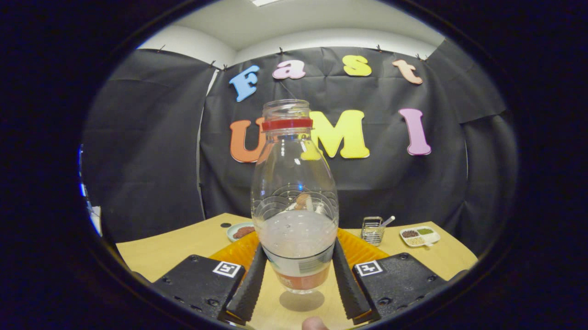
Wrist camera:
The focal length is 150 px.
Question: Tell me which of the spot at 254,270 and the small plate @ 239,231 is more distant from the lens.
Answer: The small plate @ 239,231.

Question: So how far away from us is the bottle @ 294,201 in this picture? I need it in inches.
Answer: About 3.3 inches.

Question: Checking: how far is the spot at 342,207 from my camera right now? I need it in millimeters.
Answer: About 680 millimeters.

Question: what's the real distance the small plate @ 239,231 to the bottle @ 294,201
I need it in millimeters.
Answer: About 578 millimeters.

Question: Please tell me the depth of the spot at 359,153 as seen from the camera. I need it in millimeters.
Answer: About 680 millimeters.

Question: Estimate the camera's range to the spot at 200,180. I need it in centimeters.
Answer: About 97.5 centimeters.

